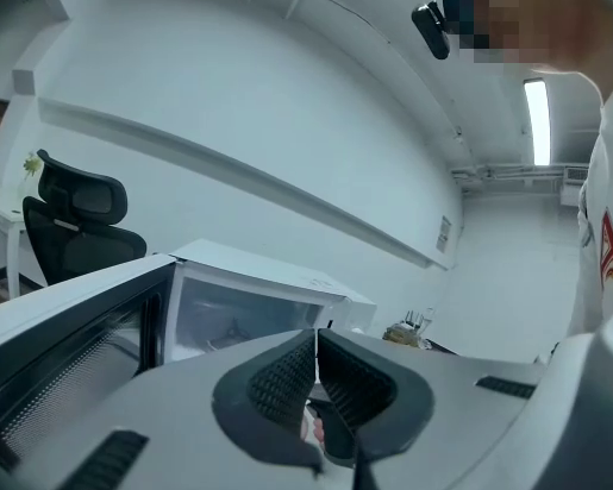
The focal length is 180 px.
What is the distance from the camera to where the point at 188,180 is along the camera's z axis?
110.7cm

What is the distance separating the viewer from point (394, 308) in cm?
230.8

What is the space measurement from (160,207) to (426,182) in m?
2.892

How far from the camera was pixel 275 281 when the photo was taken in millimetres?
328

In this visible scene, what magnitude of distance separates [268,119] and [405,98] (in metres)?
1.721

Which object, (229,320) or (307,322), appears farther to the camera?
(229,320)

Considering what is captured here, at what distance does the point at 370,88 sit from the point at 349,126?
0.653 metres

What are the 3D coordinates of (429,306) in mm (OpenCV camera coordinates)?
(2226, 1130, 2791)

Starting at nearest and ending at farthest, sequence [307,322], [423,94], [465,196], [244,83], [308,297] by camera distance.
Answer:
[308,297] < [307,322] < [244,83] < [423,94] < [465,196]

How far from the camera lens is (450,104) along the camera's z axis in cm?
145.9

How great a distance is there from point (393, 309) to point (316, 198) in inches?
76.43

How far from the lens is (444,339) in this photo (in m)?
2.484

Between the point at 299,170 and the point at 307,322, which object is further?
the point at 299,170

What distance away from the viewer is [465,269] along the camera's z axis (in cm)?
254.2

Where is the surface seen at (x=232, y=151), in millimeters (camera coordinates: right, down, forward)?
(-503, -631, 1093)

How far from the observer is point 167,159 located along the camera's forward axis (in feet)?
3.326

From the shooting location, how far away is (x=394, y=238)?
1.895 metres

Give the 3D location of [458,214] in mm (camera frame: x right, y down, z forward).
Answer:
(2797, -559, 2669)

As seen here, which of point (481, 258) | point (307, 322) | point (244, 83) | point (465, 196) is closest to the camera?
point (307, 322)

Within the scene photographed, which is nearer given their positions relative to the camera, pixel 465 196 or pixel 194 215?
pixel 194 215

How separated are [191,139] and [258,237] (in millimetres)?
847

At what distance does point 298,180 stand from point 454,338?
3.524 metres

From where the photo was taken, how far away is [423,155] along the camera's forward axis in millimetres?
1987
